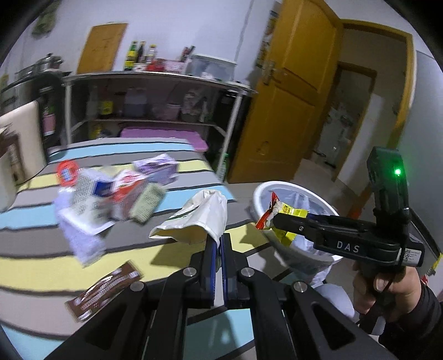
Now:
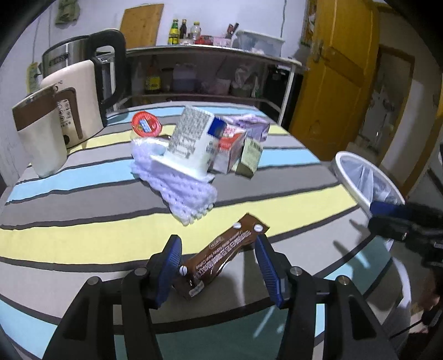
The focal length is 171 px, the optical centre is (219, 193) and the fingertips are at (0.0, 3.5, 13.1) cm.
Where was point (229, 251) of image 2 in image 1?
[106, 290]
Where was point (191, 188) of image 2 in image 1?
[83, 240]
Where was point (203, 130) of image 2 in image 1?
[89, 192]
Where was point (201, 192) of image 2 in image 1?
[89, 244]
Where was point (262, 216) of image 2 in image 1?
[141, 263]
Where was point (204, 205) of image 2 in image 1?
[93, 253]
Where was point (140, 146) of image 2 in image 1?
[61, 194]
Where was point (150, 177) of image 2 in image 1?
[64, 225]
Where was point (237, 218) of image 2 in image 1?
[119, 265]
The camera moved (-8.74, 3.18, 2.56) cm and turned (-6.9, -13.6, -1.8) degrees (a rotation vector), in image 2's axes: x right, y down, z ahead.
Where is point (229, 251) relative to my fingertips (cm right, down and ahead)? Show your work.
Match in image 1: (106, 290)
Lens distortion: too large to triangulate
Estimated depth ≈ 12.5 cm
Right of the camera ≈ 0.8 cm
Down from the camera ≈ 4.4 cm
From the fingertips = (right, down, depth) − fingertips = (0.8, 4.4, 12.5) − (0.0, 3.5, 13.1) = (0.8, 0.9, -0.6) cm
Would closing now pinch that exact spot? yes
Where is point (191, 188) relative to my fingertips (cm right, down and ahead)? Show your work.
Match in image 1: (83, 240)
Lens distortion: too large to triangulate
Estimated depth ≈ 14.5 cm
Right of the camera = (x − centre x) × depth ÷ focal length = (191 − 219) × 14.5 ÷ 171 = -2.4 cm
Down from the camera = (y − centre y) × depth ÷ focal length = (188 − 193) × 14.5 ÷ 171 = -0.4 cm
From the fingertips = (right, down, depth) − fingertips = (-2.4, -0.4, 14.5) − (0.0, 3.5, 13.1) = (-2.4, -3.9, 1.4) cm
Would closing now pinch that exact spot? no
